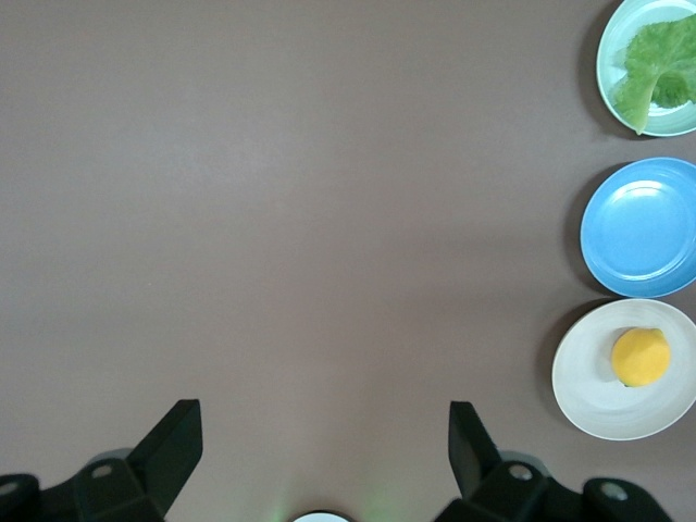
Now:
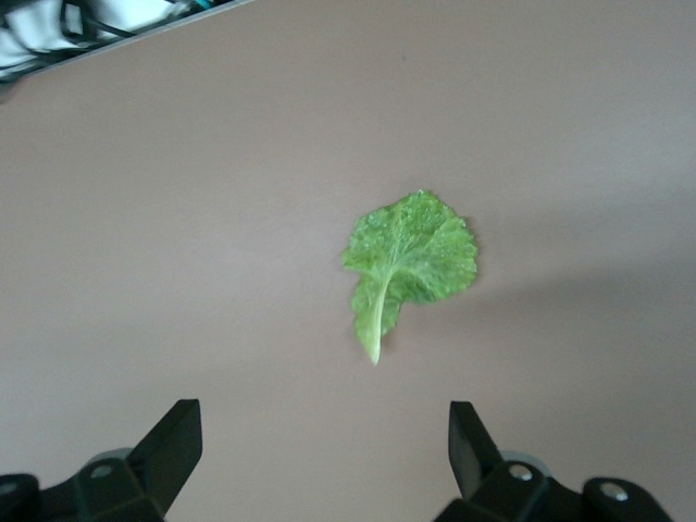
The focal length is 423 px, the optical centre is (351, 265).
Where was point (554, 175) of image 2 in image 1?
[435, 81]
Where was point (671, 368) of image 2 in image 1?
[481, 227]
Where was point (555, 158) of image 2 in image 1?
[438, 69]
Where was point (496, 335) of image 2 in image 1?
[376, 187]
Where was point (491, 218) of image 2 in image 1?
[388, 102]
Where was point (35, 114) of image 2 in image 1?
out of view
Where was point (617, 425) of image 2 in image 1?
[441, 261]
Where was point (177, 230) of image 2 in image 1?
[148, 62]
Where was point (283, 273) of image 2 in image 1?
[230, 115]
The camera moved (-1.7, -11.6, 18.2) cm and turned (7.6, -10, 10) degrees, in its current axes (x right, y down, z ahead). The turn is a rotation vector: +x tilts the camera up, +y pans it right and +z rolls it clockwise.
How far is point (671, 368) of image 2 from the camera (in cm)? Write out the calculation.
In image 1: (481, 227)
Lens distortion: small
Without the rotation = (481, 227) rotated by (-7.6, 10, -10) degrees = (561, 252)
Disparity in y = 252 - 368 = -116 px
Pixels from centre = 252 - 265 = -13 px
Depth = (focal length × move down - pixels from centre × move ahead) / disparity = (423 × (-11.6) - (-13) × 18.2) / (-116) = (-4906.8 - (-236.6)) / (-116) = -4670.2 / (-116) = 40.3 cm
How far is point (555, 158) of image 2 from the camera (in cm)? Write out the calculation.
In image 1: (438, 69)
Lens distortion: small
Without the rotation = (438, 69) rotated by (-7.6, 10, -10) degrees = (480, 108)
Disparity in x = 480 - 555 = -75 px
Pixels from centre = 480 - 351 = 129 px
Depth = (focal length × move right - pixels from centre × move ahead) / disparity = (423 × (-1.7) - 129 × 18.2) / (-75) = (-719.1 - 2347.8) / (-75) = -3066.9 / (-75) = 40.9 cm
